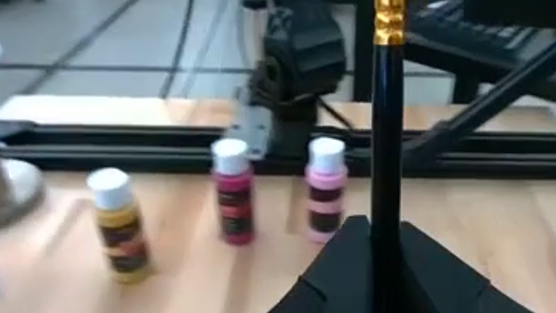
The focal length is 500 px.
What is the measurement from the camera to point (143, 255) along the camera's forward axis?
431mm

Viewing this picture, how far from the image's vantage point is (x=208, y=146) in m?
0.600

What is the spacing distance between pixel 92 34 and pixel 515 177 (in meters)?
3.182

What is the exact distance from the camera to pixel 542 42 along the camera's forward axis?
678 mm

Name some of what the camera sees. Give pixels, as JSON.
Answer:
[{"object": "brush", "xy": [377, 103]}]

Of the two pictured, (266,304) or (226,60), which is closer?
(266,304)

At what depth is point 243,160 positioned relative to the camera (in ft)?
1.402

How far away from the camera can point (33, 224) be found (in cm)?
50.6

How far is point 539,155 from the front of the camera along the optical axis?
0.546 metres

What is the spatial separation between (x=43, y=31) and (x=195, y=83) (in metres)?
1.294

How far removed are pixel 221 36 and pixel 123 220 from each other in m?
2.998

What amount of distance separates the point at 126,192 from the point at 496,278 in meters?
0.318

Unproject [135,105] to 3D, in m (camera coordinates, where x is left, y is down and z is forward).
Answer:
(0.190, -0.070, 0.697)

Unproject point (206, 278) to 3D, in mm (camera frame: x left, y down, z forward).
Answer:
(60, 105, 437)

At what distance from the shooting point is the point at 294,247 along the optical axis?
0.464m

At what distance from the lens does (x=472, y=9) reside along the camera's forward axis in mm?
131

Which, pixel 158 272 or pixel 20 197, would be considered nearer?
pixel 158 272

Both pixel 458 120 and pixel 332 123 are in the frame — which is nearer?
pixel 458 120
